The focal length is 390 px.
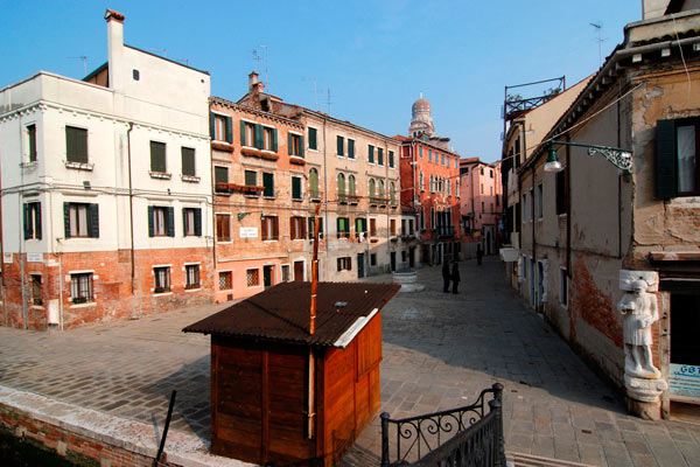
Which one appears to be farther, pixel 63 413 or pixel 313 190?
pixel 313 190

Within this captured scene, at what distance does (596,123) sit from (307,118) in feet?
68.2

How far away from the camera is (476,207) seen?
52.5m

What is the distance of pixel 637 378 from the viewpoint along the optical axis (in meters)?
6.76

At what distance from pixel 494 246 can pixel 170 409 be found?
56995 millimetres

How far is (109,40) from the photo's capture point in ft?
56.8

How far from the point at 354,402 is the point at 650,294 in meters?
5.42

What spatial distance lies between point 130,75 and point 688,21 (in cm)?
1982

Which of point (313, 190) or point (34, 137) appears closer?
point (34, 137)

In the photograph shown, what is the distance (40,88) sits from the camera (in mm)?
15289

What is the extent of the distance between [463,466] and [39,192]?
1827 centimetres

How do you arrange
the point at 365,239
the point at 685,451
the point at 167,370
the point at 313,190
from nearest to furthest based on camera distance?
the point at 685,451 → the point at 167,370 → the point at 313,190 → the point at 365,239

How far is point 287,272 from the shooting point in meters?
25.0

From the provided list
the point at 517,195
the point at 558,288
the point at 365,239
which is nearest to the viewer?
the point at 558,288

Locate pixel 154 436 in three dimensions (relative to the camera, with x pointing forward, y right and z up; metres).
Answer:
(7.05, -3.54, -3.67)

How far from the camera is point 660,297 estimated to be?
6.76 metres

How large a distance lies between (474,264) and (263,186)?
88.2ft

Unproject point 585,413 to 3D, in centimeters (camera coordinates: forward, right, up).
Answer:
(709, 429, -329)

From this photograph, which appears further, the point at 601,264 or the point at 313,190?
the point at 313,190

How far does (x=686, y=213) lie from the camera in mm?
6586

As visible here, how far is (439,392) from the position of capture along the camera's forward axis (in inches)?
327

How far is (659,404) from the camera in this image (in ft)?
22.0

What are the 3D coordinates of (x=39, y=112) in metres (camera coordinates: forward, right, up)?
(15.30, -12.24, 4.75)
